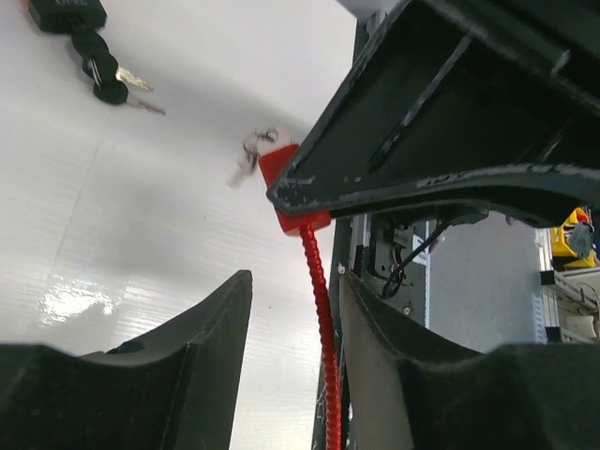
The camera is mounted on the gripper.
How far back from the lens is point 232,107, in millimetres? 352 millimetres
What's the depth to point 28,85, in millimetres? 249 millimetres
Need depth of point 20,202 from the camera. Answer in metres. 0.233 metres
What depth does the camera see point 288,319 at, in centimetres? 34.3 centimetres
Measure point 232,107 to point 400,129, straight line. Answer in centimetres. 26.7 centimetres
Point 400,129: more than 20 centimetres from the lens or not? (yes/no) no
